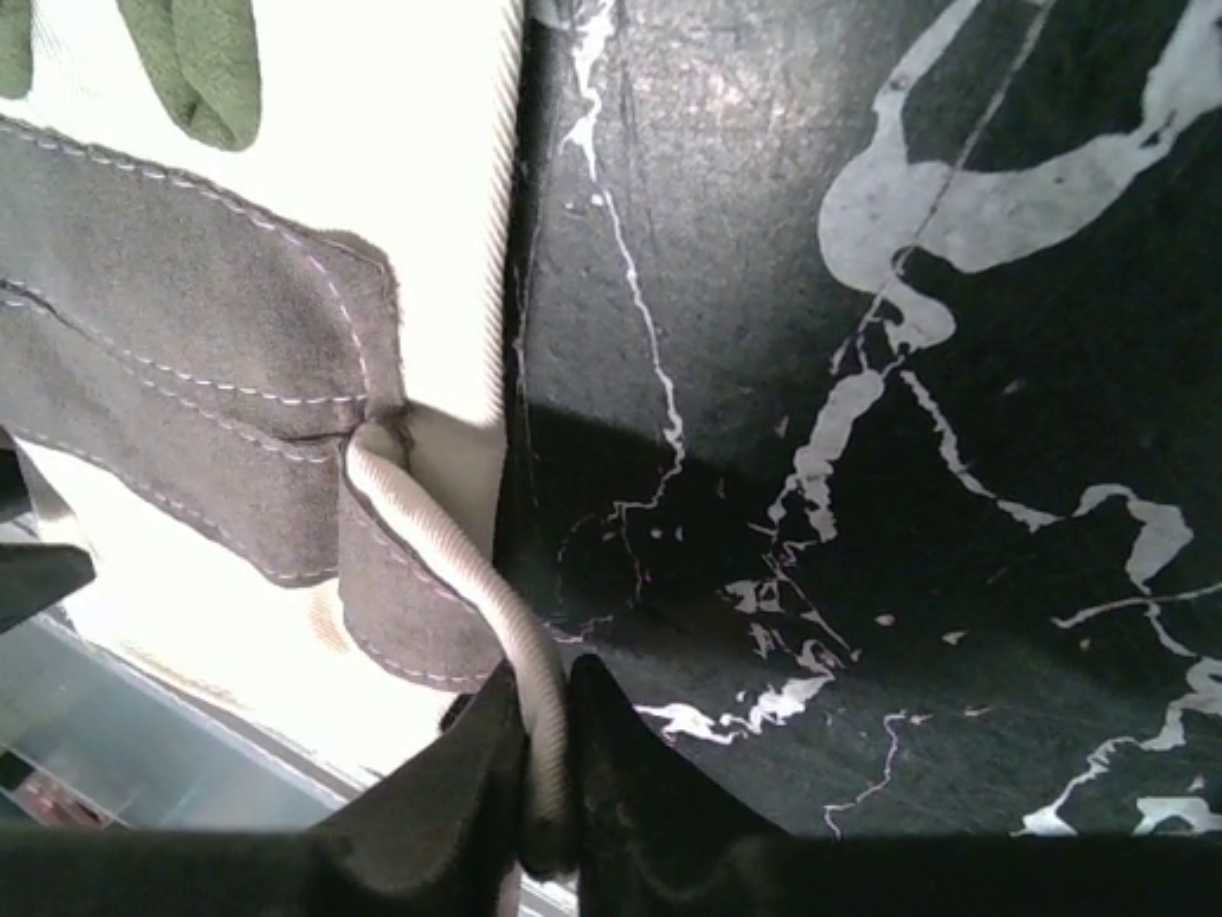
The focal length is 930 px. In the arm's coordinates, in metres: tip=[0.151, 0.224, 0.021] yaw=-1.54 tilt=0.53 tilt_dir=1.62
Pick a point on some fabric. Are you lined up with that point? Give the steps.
Fabric: pixel (185, 17)
Spot straight below the gripper: (586, 627)
Gap right in the picture ≈ -0.043 m
Gap up in the picture ≈ 0.089 m
Picture right, in the arm's axes = (cos(yaw), sin(yaw)) = (cos(-1.54), sin(-1.54)) = (0.031, -1.000)
Picture up, in the arm's axes = (-sin(yaw), cos(yaw)) = (1.000, 0.031)
Move = gap right × picture right + gap up × picture up = -0.043 × (0.031, -1.000) + 0.089 × (1.000, 0.031) = (0.088, 0.046) m
Target = tip + move = (0.151, 0.224) + (0.088, 0.046) = (0.239, 0.270) m
Length of the move = √(0.088² + 0.046²) = 0.099 m
Lined up (within 0.02 m)? 0.099 ≥ 0.02, so no
